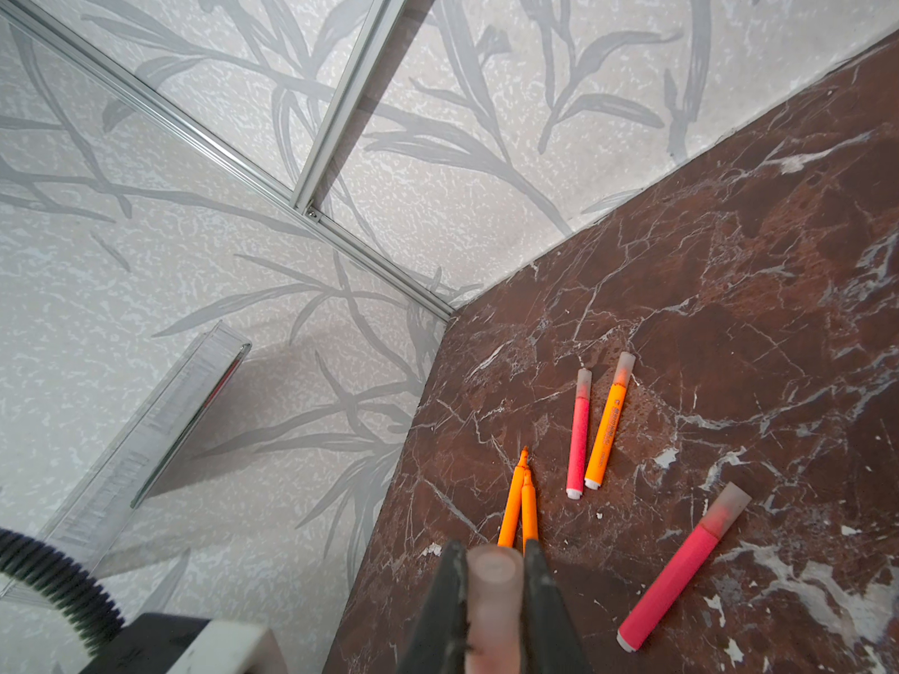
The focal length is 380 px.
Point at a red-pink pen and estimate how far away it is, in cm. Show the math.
Location: (579, 431)
Opposite edges: (574, 498), (586, 368)
Size in the image = √((586 − 574)² + (498 − 368)²) = 131 px
Actual size ≈ 13.5 cm
Distance from the camera = focal length × actual size ÷ size in the image = 380 × 13.5 ÷ 131 = 39.2 cm
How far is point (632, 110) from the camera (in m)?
0.501
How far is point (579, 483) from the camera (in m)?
0.366
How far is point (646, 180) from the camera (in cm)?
56.1
